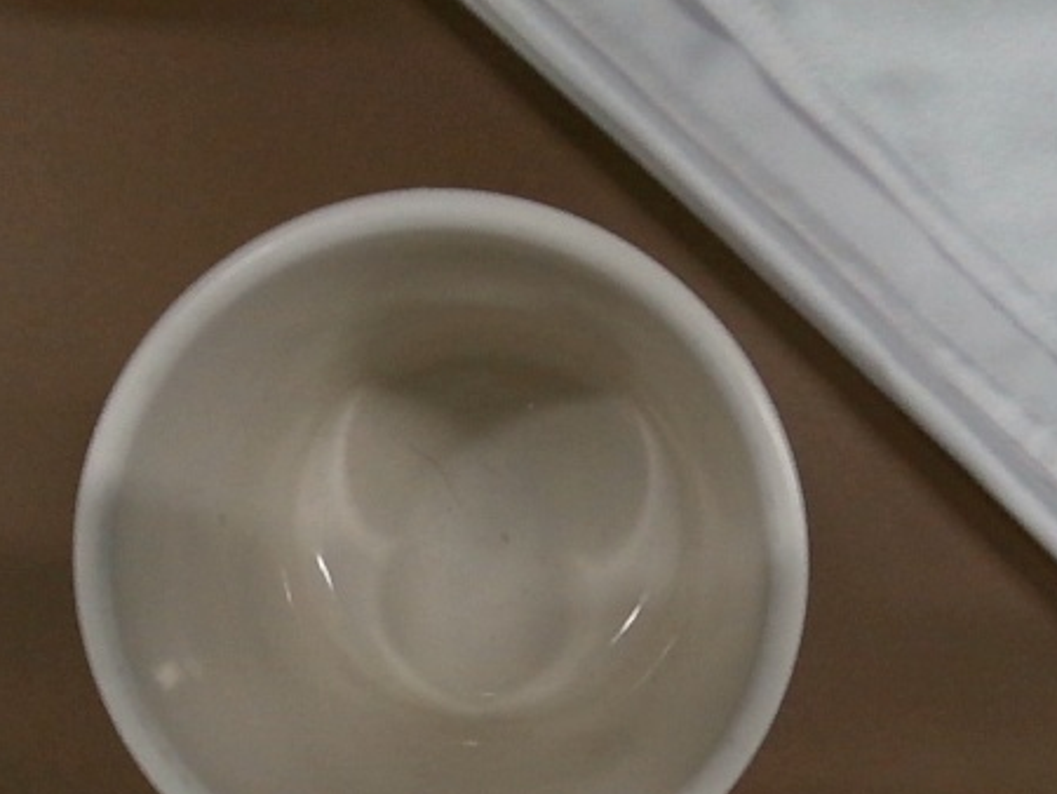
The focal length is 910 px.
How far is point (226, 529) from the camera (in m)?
0.155
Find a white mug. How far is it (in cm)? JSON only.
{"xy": [440, 553], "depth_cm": 19.4}
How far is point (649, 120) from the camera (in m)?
0.225
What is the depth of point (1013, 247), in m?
0.222
